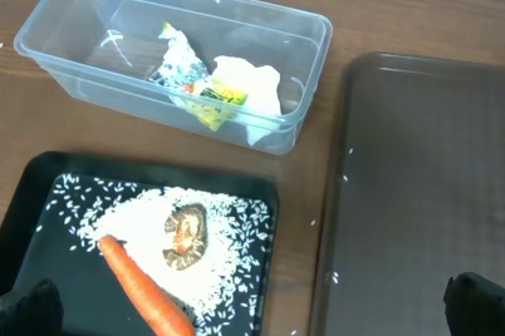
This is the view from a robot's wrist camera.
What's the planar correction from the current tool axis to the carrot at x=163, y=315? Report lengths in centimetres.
Left by 8.1 cm / down by 22.0 cm.
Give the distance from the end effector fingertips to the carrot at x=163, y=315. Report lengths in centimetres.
30.3 cm.
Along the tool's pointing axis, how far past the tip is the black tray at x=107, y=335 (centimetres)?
19.7 cm.
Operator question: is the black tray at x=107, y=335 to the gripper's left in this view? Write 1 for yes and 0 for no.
1
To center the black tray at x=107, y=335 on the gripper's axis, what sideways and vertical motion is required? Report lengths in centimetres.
Left by 13.8 cm / down by 25.1 cm.
